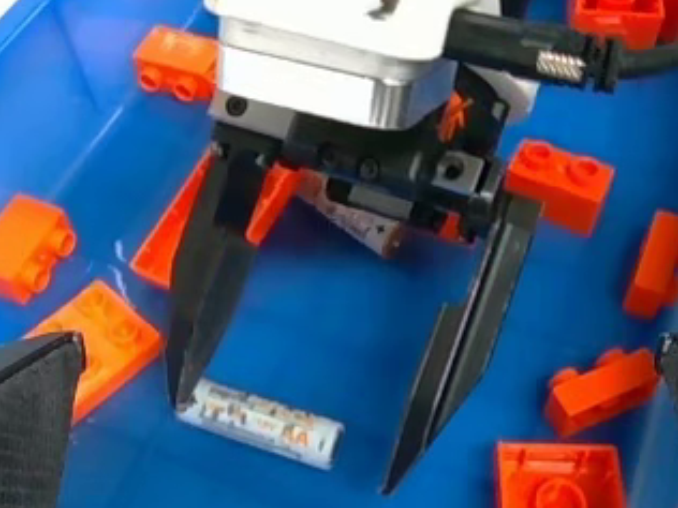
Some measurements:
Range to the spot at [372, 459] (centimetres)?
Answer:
23.3
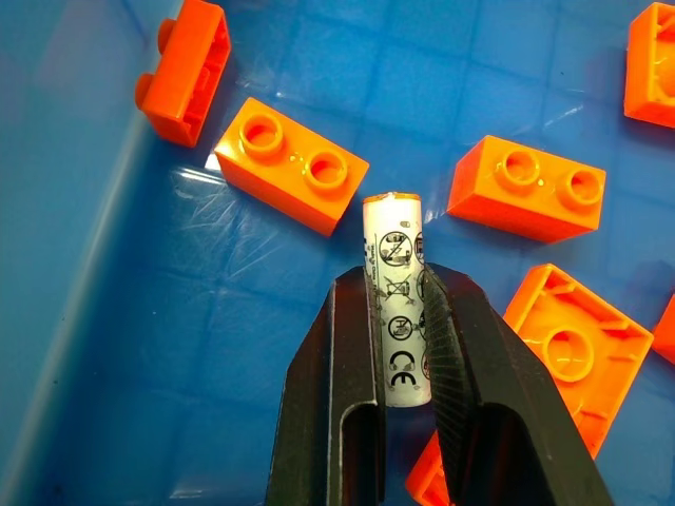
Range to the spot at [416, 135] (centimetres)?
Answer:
12.3
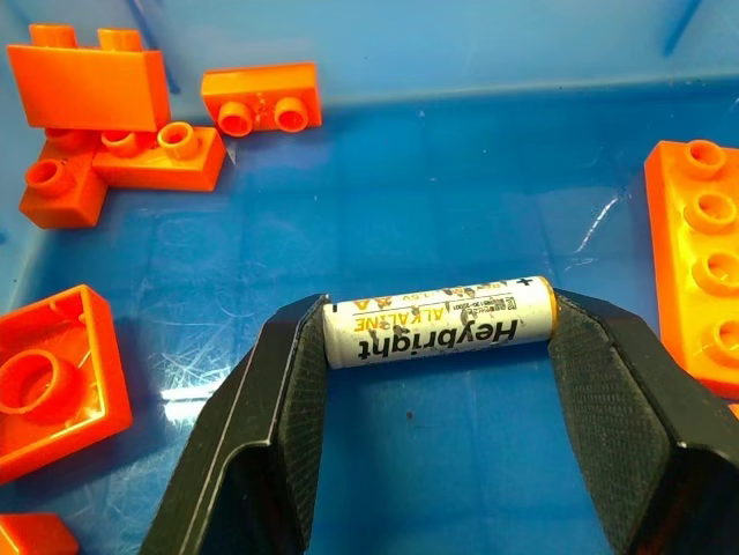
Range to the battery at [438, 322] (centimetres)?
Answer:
9.5
